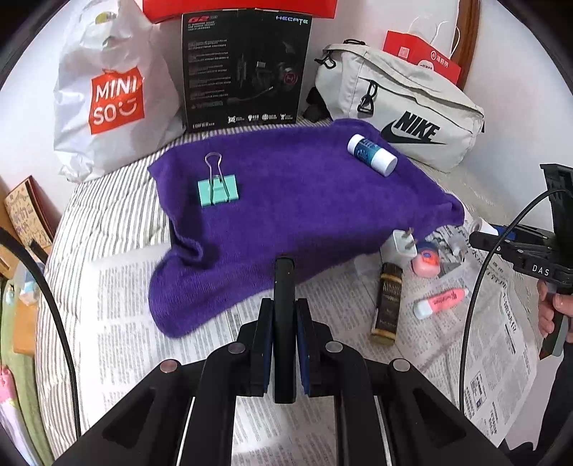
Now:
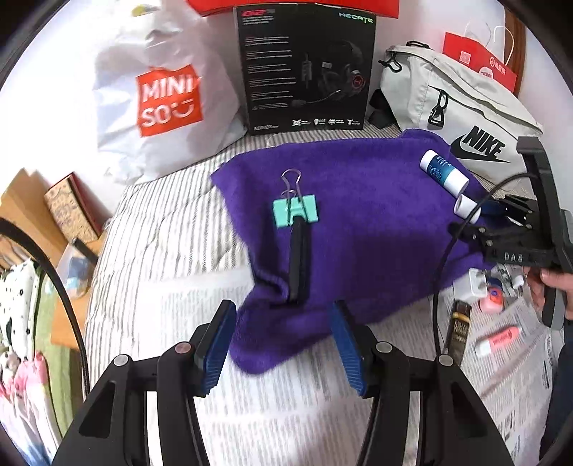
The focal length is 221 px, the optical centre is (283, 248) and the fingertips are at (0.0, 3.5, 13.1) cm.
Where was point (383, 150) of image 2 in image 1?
[309, 136]
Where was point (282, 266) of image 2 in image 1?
[202, 235]
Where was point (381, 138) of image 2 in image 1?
[308, 127]
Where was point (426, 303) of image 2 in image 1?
[349, 267]
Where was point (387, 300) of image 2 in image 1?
[304, 261]
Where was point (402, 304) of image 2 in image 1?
[322, 268]
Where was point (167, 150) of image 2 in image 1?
[113, 147]
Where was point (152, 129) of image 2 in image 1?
[100, 127]
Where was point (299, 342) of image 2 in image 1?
[216, 303]
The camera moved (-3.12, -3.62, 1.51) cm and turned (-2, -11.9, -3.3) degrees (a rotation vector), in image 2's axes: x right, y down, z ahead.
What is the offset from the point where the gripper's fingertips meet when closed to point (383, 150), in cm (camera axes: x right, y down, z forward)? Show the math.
Match in image 1: (309, 136)
Lens distortion: too large to triangulate
Depth by eye ~ 26.5 cm
Right of the camera ~ 14.1 cm
Down from the camera ~ -13.9 cm
Offset = (right, down, depth) - fingertips = (14.1, -13.9, 26.5) - (0.0, 3.5, 13.1) = (14.1, -17.4, 13.4) cm
Is that point where the fingertips would close? no
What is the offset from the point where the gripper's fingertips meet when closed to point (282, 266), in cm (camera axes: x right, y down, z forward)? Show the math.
Match in image 1: (202, 235)
Lens distortion: small
Corrected for the turn = (202, 235) rotated by (2, 11.9, 3.3) degrees = (252, 225)
Shift in y = 225 - 266 = -41 px
Pixels from centre = 225 - 248 = -23 px
Depth = (focal length * move down - pixels from centre * move ahead) / shift = (221 * (-3.62) - (-23) * 1.51) / (-41) = (-800.02 - (-34.73)) / (-41) = -765.29 / (-41) = 18.7 cm
Right of the camera = (x - centre x) * depth / focal length = (282 - 283) * 18.7 / 221 = -0.1 cm
Down from the camera = (y - centre y) * depth / focal length = (266 - 248) * 18.7 / 221 = 1.5 cm
Offset = (right, down, depth) - fingertips = (-0.1, 1.5, 18.7) - (0.0, 3.5, 13.1) = (-0.1, -2.0, 5.6) cm
Is that point where the fingertips would close? no
